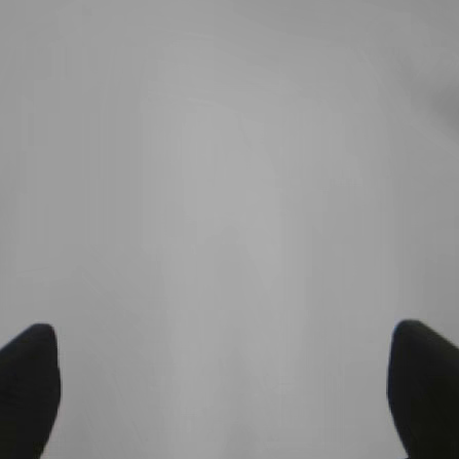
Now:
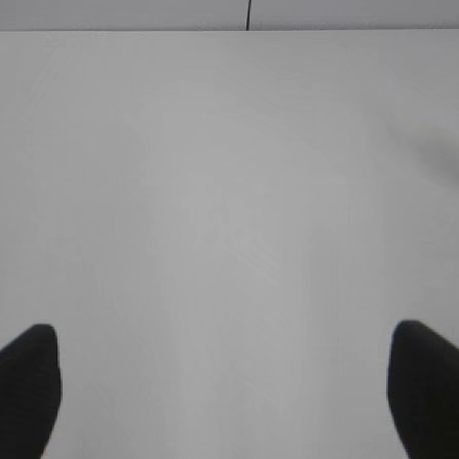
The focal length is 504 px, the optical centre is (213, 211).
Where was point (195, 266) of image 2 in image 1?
[194, 227]
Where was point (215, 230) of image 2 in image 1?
[215, 189]
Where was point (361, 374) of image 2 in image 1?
[363, 341]
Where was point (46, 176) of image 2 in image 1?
[37, 127]
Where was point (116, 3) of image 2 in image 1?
out of view
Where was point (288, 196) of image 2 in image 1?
[292, 153]
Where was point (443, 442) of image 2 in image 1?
on the gripper
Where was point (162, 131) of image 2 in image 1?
[160, 80]
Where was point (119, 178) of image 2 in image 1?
[115, 130]
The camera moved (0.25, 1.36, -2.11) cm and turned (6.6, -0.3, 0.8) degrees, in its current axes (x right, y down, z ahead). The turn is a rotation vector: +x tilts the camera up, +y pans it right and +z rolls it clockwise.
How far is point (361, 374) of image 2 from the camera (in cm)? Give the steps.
Match in image 1: (363, 341)
Lens distortion: small
With the camera's turn undone = (363, 341) rotated by (-6.6, 0.3, -0.8) degrees = (374, 403)
Shift in y = 403 − 374 = 29 px
Pixels from centre = 403 − 211 = 192 px
Depth = (focal length × move down − pixels from centre × move ahead) / shift = (504 × 1.36 − 192 × (-2.11)) / 29 = (685.44 − (-405.12)) / 29 = 1090.56 / 29 = 37.6 cm
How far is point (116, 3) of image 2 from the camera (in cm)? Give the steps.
Match in image 1: out of view, so can't triangulate
Depth ≈ 67.0 cm
